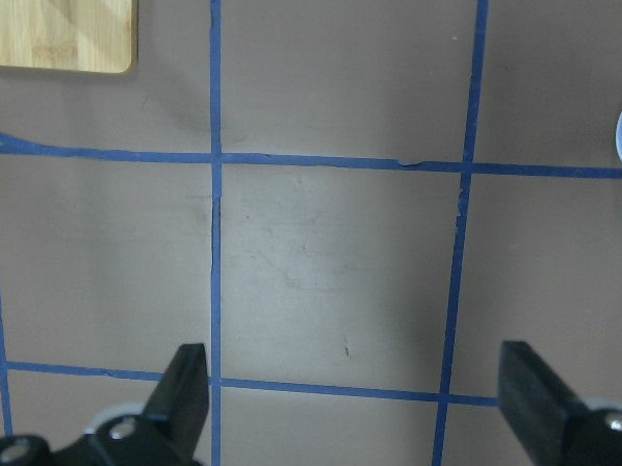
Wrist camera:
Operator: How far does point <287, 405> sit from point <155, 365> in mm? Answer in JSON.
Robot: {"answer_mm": 148}
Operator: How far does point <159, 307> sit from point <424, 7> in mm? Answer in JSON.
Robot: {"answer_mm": 390}
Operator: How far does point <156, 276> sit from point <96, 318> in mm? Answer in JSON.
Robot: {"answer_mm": 85}
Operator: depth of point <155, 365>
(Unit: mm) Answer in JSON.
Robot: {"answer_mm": 525}
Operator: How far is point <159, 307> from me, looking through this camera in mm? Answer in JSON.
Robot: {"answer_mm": 512}
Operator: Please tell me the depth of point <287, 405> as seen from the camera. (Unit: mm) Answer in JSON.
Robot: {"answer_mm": 521}
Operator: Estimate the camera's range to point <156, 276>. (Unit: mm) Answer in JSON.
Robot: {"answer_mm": 505}
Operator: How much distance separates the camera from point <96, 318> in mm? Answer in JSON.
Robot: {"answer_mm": 521}
